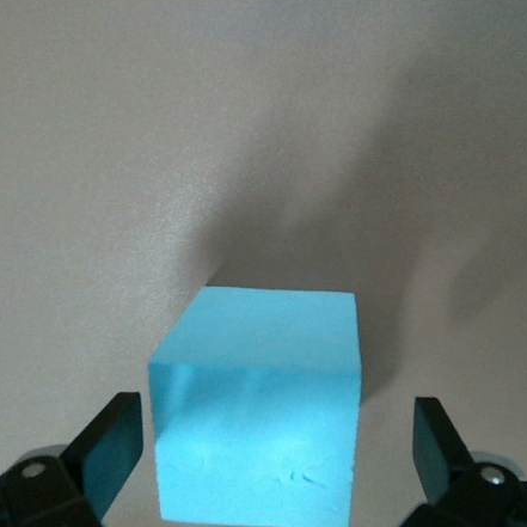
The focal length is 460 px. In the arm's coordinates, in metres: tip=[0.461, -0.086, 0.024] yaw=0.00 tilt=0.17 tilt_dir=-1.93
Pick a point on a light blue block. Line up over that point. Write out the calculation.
Light blue block: pixel (256, 414)
Where the gripper would land: (278, 420)
Gap right in the picture ≈ -0.002 m
Gap up in the picture ≈ 0.021 m
Picture right, in the arm's axes = (cos(yaw), sin(yaw)) = (cos(0.00), sin(0.00)) = (1.000, 0.000)
Picture up, in the arm's axes = (-sin(yaw), cos(yaw)) = (0.000, 1.000)
Move = gap right × picture right + gap up × picture up = -0.002 × (1.000, 0.000) + 0.021 × (0.000, 1.000) = (-0.002, 0.021) m
New position = tip + move = (0.461, -0.086) + (-0.002, 0.021) = (0.459, -0.065) m
Distance to move = √((-0.002)² + 0.021²) = 0.021 m
Already lined up (within 0.02 m)? 0.021 ≥ 0.02, so no
